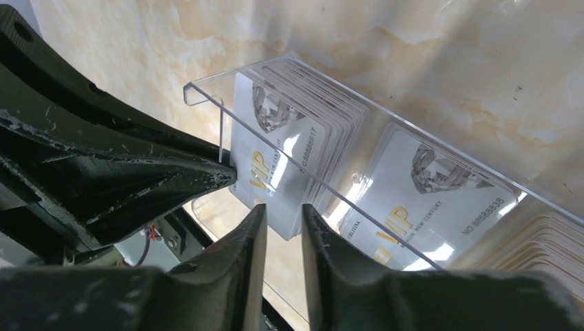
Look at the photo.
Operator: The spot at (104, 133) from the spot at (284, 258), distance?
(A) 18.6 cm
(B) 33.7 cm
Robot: (A) 18.6 cm
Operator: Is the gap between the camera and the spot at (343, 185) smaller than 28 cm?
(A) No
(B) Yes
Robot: (B) Yes
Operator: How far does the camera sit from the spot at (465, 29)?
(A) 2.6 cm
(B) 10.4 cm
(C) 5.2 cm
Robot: (B) 10.4 cm
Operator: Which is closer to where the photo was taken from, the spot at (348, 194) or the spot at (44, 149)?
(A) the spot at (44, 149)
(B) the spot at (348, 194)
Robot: (A) the spot at (44, 149)
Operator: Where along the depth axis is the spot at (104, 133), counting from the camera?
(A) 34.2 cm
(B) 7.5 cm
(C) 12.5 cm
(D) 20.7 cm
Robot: (C) 12.5 cm
